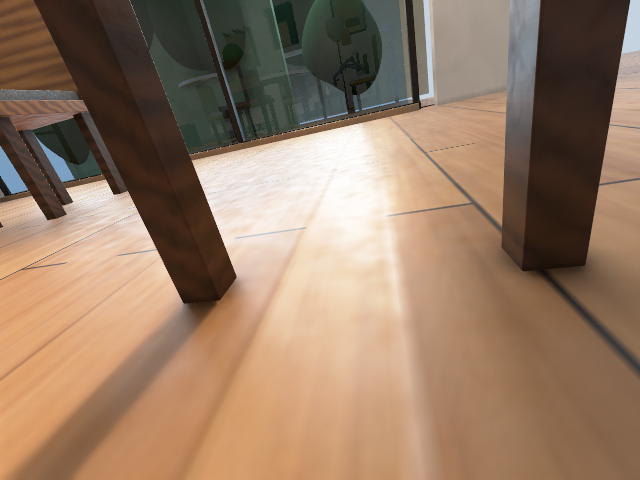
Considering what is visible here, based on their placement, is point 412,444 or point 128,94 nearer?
point 412,444

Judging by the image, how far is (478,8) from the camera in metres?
2.005

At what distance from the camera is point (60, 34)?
239 millimetres

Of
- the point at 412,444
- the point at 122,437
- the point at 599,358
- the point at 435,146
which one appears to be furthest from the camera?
the point at 435,146

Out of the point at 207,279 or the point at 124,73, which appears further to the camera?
the point at 207,279

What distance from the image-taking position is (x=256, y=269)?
39.1cm

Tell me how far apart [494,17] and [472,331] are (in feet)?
8.634

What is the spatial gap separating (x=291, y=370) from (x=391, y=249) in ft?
0.644

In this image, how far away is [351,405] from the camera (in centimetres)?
18.7

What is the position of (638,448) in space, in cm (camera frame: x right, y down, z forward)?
(14.8, 9.7, 13.7)

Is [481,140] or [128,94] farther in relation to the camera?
[481,140]

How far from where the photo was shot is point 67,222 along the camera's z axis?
3.533ft

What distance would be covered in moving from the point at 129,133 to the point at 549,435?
369 millimetres

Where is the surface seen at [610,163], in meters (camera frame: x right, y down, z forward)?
(0.453, -0.119, 0.458)

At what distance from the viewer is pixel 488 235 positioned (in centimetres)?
34.1

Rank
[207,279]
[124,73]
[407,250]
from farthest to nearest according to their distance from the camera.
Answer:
[407,250] → [207,279] → [124,73]

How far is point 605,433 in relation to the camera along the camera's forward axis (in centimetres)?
14.5

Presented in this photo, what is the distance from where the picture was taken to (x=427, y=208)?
17.88 inches

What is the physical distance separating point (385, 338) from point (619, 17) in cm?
26.1

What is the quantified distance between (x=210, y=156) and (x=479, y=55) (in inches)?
90.77

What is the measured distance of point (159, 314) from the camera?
340 millimetres

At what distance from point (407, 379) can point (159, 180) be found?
27.5 centimetres

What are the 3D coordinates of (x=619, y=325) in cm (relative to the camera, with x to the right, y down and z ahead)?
(20.1, 5.7, 19.7)
